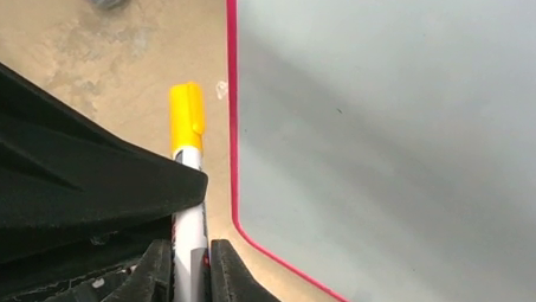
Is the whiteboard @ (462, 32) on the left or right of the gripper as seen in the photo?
right

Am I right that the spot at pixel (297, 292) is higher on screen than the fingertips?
nope

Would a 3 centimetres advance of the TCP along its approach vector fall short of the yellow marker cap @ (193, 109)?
yep

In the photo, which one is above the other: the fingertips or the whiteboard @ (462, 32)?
the whiteboard @ (462, 32)

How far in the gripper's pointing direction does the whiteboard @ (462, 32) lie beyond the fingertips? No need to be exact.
8 centimetres

